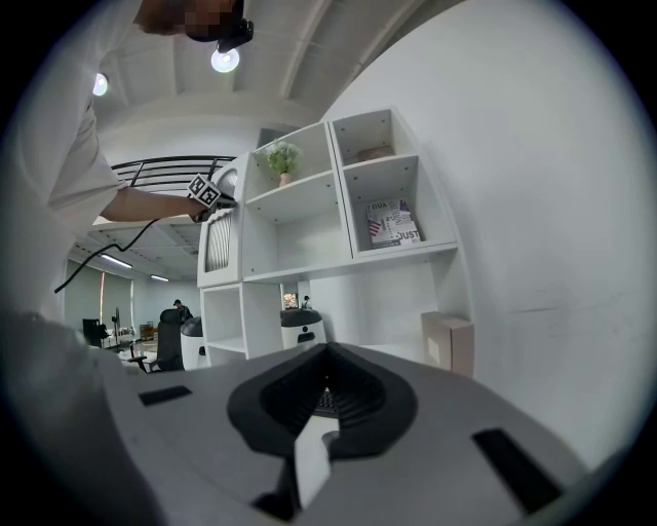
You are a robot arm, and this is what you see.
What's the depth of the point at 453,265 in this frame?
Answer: about 37.2 centimetres
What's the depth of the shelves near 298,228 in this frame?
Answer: about 75.1 centimetres
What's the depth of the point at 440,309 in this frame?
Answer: about 48.8 centimetres
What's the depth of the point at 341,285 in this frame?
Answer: about 134.2 centimetres
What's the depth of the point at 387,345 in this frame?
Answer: about 55.8 centimetres
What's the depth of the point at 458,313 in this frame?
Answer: about 35.6 centimetres
